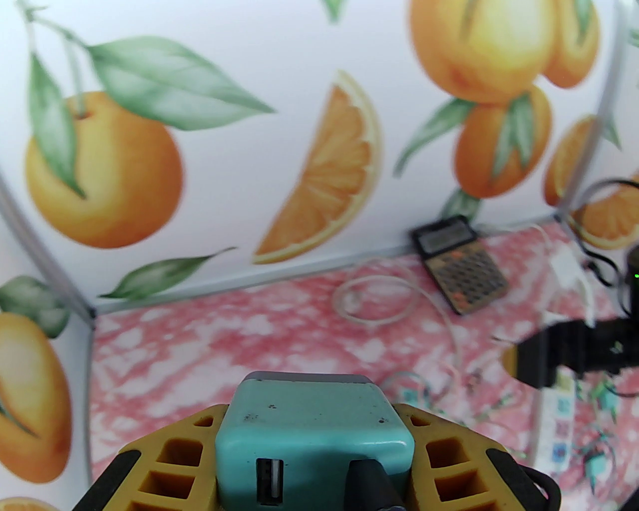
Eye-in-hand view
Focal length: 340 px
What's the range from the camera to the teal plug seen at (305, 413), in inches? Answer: Looks like 2.5 inches.
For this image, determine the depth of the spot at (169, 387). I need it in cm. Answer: That's 48.1 centimeters.
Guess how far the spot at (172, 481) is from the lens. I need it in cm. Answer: 5.6 centimeters or so.
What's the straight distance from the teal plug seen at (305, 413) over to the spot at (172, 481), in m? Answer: roughly 0.035 meters
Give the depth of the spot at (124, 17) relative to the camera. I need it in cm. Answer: Its depth is about 26.2 centimeters.
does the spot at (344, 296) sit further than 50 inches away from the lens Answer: No
